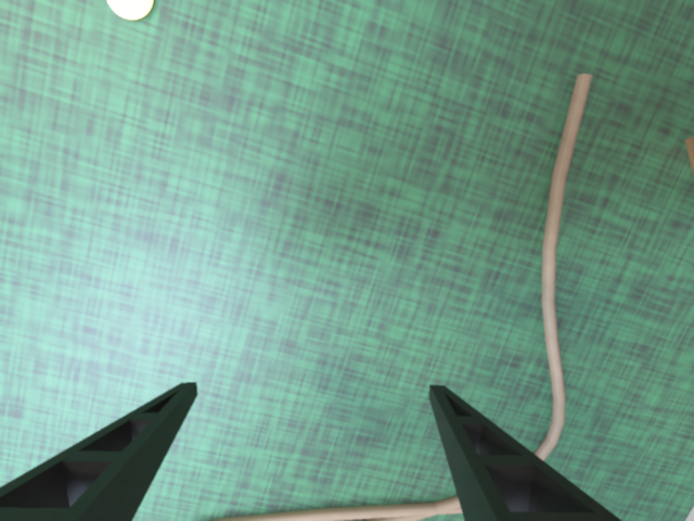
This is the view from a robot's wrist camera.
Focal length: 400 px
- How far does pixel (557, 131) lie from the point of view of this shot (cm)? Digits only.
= 18.6
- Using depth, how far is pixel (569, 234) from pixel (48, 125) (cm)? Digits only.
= 24.0
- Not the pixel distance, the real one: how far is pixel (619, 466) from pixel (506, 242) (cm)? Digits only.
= 15.5
